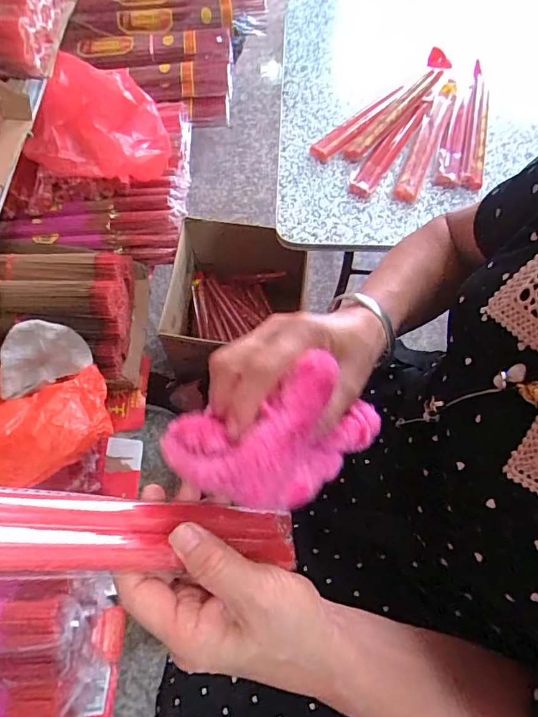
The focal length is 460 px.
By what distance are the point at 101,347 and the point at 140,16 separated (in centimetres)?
112.5

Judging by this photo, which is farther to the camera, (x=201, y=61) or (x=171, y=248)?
(x=201, y=61)

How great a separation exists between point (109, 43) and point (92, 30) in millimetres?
85

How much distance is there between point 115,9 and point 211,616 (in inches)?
69.53

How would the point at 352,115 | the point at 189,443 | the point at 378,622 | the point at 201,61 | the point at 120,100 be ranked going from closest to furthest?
the point at 189,443 → the point at 378,622 → the point at 352,115 → the point at 120,100 → the point at 201,61

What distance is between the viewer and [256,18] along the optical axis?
152.2 cm

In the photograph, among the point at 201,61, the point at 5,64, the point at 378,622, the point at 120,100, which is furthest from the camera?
the point at 201,61

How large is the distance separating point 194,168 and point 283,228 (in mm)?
981

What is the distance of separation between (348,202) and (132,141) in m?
0.623

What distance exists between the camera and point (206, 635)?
225mm

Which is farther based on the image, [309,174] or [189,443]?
[309,174]

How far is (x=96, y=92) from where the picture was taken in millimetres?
1006

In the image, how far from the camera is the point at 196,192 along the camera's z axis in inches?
59.69

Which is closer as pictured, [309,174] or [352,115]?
[309,174]

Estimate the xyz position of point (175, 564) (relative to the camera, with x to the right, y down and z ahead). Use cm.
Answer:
(-5.0, 10.9, 24.7)

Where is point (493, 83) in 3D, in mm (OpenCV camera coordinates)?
(436, -536, 868)

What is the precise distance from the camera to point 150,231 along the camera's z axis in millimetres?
1114

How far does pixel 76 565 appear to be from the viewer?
8.57 inches

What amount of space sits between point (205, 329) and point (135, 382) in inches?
10.68

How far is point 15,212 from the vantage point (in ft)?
3.520

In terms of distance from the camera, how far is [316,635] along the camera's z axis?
0.237 m

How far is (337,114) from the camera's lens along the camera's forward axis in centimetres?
82.4

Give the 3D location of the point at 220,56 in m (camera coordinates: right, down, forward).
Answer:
(-0.151, -0.943, 1.395)
